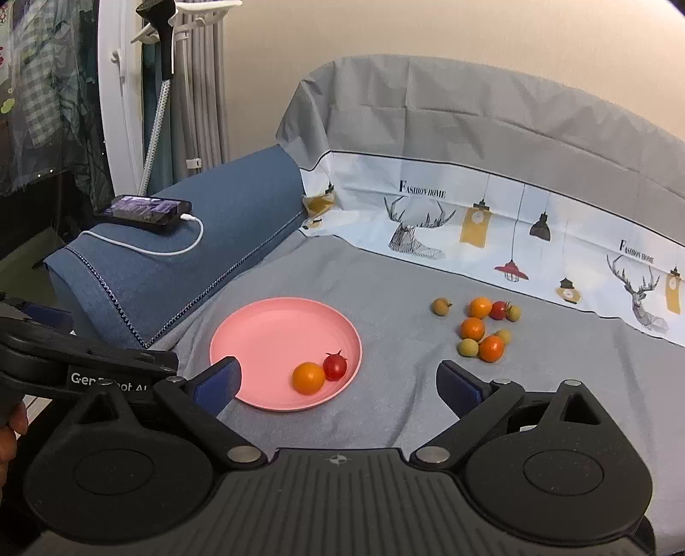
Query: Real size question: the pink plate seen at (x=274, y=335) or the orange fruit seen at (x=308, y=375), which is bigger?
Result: the pink plate
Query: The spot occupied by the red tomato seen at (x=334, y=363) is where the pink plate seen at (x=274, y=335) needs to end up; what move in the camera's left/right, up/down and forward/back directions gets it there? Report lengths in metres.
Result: 0.085 m to the right, 0.026 m down, 0.059 m back
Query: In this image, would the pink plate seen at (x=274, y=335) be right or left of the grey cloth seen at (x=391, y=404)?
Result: left
